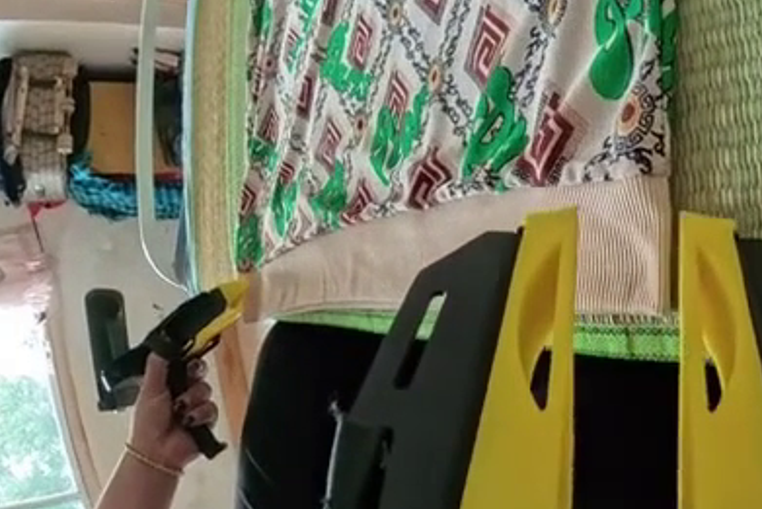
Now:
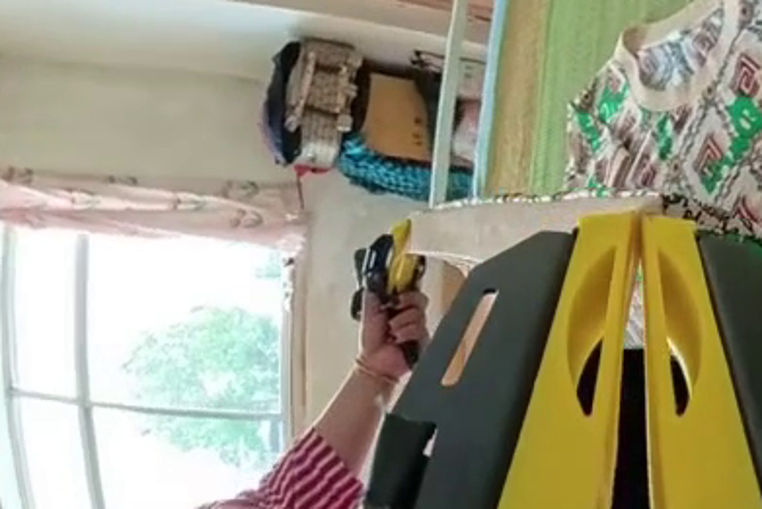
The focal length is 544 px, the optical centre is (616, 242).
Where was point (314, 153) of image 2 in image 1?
[41, 185]
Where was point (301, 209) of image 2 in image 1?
[41, 254]
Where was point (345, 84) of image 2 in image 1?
[62, 99]
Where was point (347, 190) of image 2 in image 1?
[87, 222]
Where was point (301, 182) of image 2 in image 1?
[36, 222]
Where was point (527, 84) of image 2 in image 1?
[218, 54]
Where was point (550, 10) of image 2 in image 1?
out of view
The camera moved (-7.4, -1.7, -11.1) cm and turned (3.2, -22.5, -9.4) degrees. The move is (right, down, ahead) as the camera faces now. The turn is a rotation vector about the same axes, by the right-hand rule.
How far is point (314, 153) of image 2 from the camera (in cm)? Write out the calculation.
Match in image 1: (41, 185)
Lens distortion: too large to triangulate
Depth by eye ~ 196.4 cm
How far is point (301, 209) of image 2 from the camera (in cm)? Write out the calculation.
Match in image 1: (41, 254)
Lens distortion: too large to triangulate
Depth by eye ~ 234.4 cm
